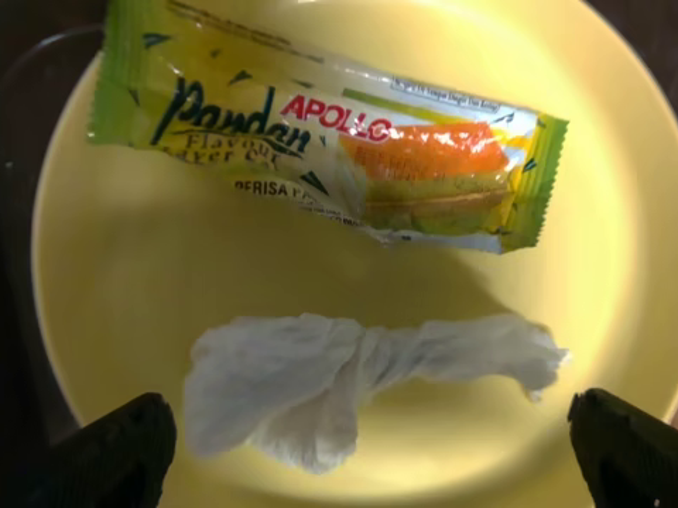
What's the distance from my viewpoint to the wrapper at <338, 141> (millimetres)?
137

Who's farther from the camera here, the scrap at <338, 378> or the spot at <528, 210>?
spot at <528, 210>

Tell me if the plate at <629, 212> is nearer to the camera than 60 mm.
No

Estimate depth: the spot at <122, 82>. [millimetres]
125

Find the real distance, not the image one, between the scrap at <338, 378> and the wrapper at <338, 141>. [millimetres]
68

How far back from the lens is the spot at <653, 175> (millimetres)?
134

